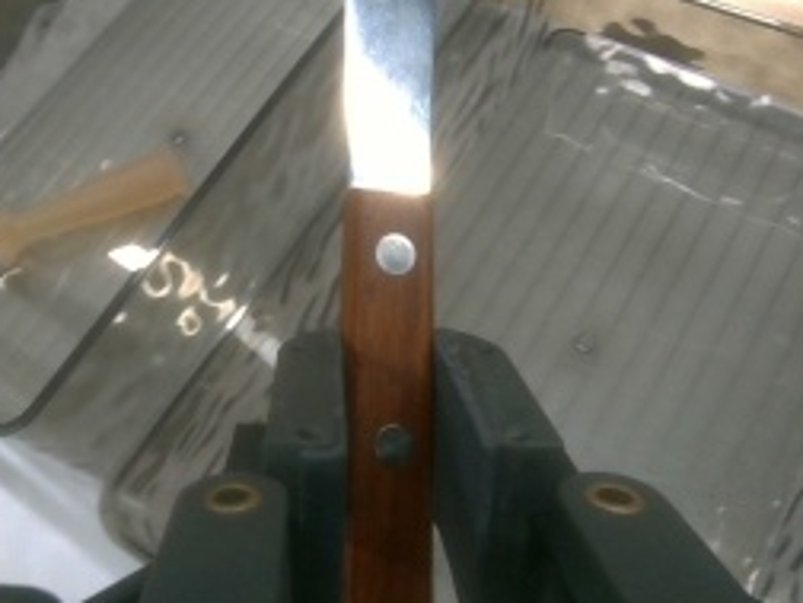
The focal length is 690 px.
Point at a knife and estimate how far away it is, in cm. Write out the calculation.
Position in the image: (383, 339)
Edge pixels: (342, 338), (431, 338)
Size in the image = 431 - 342 = 89 px
Real size: about 1.1 cm
Distance = focal length * real size / size in the image = 690 * 1.1 / 89 = 8.5 cm
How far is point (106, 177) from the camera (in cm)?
27.1
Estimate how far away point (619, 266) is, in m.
0.25
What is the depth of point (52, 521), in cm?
23.9
